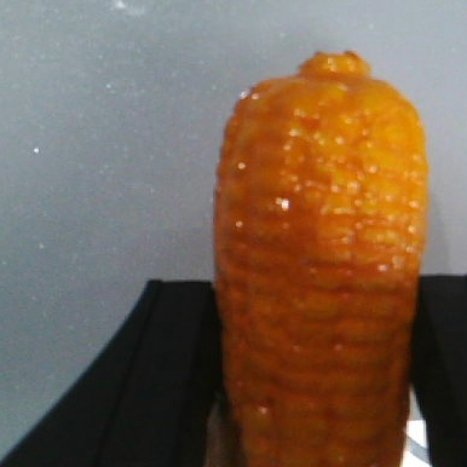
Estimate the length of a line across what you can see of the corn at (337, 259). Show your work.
Actual size: about 3.6 cm
Edge pixels: (215, 259), (421, 259)
Size in pixels = 421 - 215 = 206 px
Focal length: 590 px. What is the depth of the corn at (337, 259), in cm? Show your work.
Depth = focal length * actual size / size in pixels = 590 * 3.6 / 206 = 10.3 cm
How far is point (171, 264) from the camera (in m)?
0.144
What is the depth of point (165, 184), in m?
0.145
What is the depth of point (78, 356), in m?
0.142
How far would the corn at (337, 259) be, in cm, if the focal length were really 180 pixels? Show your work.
Depth = focal length * actual size / size in pixels = 180 * 3.6 / 206 = 3.1 cm
